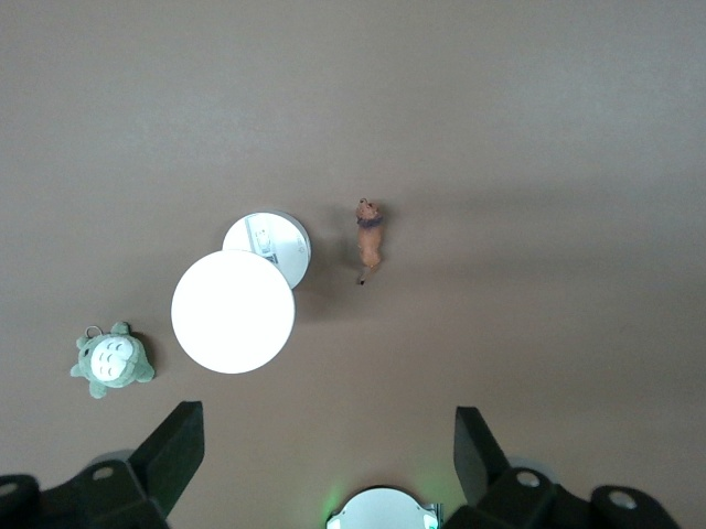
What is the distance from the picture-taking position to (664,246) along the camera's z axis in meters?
0.62

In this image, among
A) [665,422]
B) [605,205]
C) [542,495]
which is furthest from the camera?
[665,422]

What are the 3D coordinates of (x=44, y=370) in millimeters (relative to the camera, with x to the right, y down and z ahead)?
(-489, 160, 664)

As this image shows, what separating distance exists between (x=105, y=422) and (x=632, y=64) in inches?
36.88

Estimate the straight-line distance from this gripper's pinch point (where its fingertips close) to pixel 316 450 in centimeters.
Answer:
59.3

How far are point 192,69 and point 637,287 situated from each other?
698 millimetres

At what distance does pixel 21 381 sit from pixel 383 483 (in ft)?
1.99

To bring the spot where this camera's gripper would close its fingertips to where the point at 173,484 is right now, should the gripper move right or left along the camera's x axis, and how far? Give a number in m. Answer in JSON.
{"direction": "left", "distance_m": 0.045}

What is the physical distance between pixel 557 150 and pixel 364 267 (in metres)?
0.31

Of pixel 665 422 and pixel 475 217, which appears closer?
pixel 475 217

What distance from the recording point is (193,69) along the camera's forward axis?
55.2 cm

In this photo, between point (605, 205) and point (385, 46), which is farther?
point (605, 205)

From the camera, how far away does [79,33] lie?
0.54m

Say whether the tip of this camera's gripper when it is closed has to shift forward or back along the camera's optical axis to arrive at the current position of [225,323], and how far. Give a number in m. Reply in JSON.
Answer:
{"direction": "forward", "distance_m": 0.240}

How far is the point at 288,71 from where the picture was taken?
55.3 centimetres

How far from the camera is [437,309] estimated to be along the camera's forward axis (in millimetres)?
640

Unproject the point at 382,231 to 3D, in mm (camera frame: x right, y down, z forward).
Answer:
(37, -53, 610)

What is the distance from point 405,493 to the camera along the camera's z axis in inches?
28.58

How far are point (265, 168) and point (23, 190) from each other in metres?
0.34

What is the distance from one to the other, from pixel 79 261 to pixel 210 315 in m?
0.35

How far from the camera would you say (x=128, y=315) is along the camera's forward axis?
2.104ft

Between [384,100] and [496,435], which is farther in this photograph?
[496,435]

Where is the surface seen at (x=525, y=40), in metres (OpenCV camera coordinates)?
(0.217, -0.295, 0.545)

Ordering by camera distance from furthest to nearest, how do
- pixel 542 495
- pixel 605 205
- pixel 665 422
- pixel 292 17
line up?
pixel 665 422 → pixel 605 205 → pixel 292 17 → pixel 542 495

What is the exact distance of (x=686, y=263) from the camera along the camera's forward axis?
0.62 m

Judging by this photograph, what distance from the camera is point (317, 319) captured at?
644 millimetres

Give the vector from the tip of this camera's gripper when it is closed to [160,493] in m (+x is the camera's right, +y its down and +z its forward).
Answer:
(-0.045, 0.001, -0.045)
